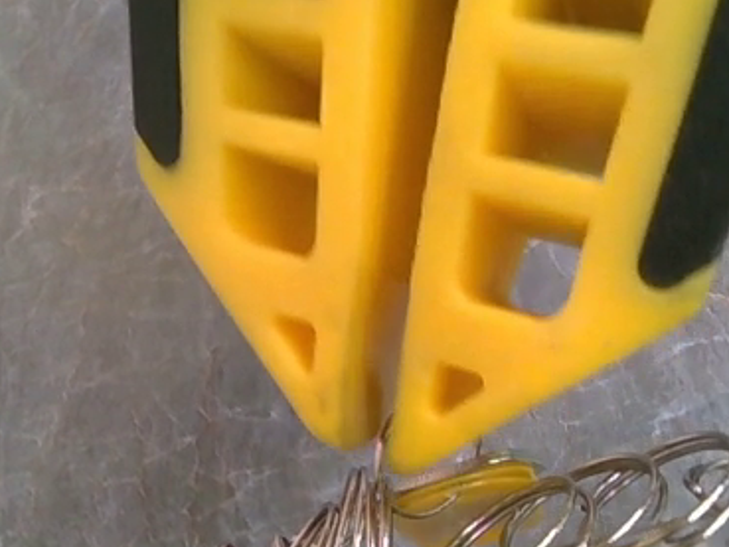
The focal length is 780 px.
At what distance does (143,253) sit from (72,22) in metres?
0.192

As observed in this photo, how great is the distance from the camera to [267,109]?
8.0 centimetres

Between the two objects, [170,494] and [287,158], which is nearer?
[287,158]

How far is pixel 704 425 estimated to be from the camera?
24.2cm

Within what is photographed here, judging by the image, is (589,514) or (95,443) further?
(95,443)

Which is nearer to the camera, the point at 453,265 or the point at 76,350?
the point at 453,265

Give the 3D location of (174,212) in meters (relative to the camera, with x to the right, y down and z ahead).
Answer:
(-0.020, -0.006, 0.083)

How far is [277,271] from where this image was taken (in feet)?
0.261

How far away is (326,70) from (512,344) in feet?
0.099

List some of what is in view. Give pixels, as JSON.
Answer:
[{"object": "keyring", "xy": [595, 514]}]

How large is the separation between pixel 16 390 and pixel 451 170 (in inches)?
10.73

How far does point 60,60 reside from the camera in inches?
16.76

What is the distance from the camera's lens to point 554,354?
0.230ft

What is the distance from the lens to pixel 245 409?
10.79 inches

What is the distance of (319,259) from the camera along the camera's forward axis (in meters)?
0.077

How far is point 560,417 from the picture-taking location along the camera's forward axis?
252mm

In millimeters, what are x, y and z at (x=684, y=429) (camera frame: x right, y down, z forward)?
(101, 49, 242)

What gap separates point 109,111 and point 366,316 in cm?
34.7
